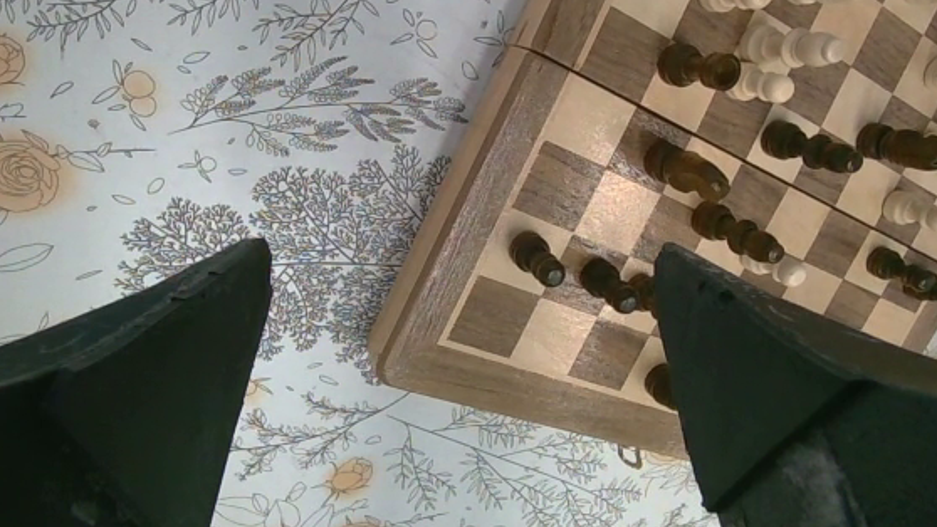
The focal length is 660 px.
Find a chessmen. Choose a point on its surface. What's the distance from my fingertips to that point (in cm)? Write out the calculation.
Where the fingertips would meet: at (457, 255), depth ≈ 14.9 cm
Chessmen: at (786, 140), depth ≈ 27.9 cm
Ahead = object depth - fingertip depth = 27.9 - 14.9 = 13.0 cm
Right of the fingertips ≈ 13.9 cm
Down from the fingertips ≈ -3.2 cm
Straight-line distance = √(ahead² + right² + down²) = √(13.0² + 13.9² + (-3.2)²) = 19.3 cm
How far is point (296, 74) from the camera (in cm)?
24.6
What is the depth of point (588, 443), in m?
0.335
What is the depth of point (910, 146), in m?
0.279
